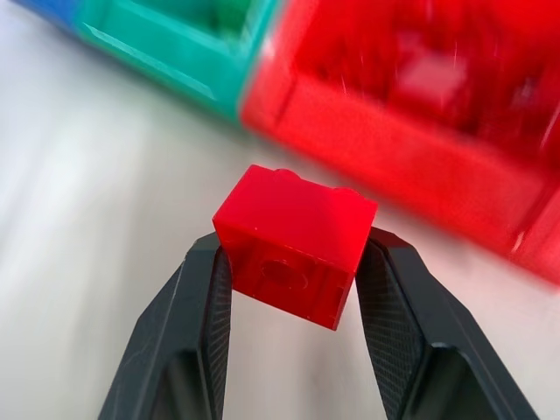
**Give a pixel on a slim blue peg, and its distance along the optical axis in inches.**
not found

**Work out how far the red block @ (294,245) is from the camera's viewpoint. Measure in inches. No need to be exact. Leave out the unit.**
3

